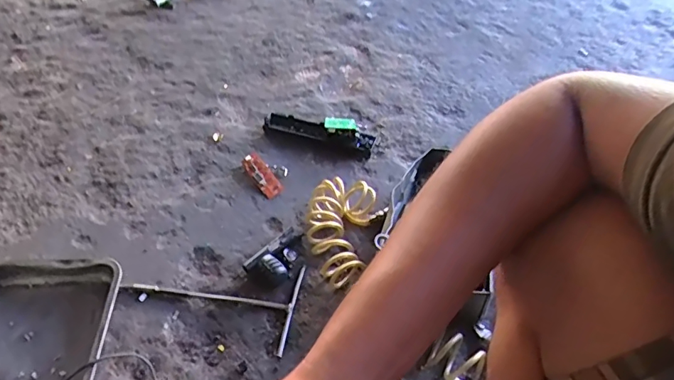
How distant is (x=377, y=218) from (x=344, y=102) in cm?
38.9

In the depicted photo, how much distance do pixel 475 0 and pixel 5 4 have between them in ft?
4.817

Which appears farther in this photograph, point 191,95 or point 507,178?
point 191,95

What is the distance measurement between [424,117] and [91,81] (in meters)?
0.850

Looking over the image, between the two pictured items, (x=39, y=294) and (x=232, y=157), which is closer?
(x=39, y=294)

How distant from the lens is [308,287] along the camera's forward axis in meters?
0.877

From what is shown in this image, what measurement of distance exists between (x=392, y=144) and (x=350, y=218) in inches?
10.15

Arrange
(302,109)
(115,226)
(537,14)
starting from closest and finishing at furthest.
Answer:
(115,226)
(302,109)
(537,14)

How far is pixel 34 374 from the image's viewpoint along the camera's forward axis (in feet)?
2.478

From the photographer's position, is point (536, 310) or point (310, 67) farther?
point (310, 67)

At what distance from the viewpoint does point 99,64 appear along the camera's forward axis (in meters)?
1.287

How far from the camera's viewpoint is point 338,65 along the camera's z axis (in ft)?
4.324

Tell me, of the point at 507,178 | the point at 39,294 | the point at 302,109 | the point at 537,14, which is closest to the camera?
the point at 507,178

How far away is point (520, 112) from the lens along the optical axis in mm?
319

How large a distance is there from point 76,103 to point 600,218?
1.221 meters

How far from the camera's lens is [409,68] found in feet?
4.356

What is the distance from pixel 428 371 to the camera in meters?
0.773

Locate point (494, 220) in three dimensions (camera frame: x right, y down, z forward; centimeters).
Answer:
(10.2, 2.0, 31.5)

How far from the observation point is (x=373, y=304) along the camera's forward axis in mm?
283

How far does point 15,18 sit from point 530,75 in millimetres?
1499

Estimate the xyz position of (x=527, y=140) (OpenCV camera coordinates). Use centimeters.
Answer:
(12.4, -3.2, 31.7)

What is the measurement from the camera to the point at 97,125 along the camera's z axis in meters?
1.135

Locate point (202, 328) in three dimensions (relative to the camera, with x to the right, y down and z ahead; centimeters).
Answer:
(-22.8, 23.5, 82.4)
